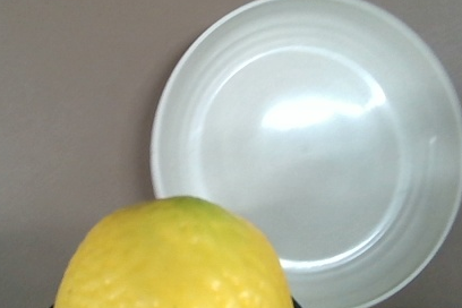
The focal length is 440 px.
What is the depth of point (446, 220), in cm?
27.3
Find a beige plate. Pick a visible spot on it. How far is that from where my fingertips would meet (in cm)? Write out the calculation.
Where the fingertips would meet: pixel (183, 303), depth: about 16.4 cm
Beige plate: pixel (308, 149), depth: about 28.1 cm
Forward = object depth - fingertip depth = 28.1 - 16.4 = 11.7 cm
Right of the fingertips: about 7.3 cm
Down from the fingertips: about -5.4 cm
Total distance = sqrt(forward^2 + right^2 + down^2) = sqrt(11.7^2 + 7.3^2 + (-5.4)^2) = 14.8 cm
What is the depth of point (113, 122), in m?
0.273
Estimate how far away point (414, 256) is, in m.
0.273
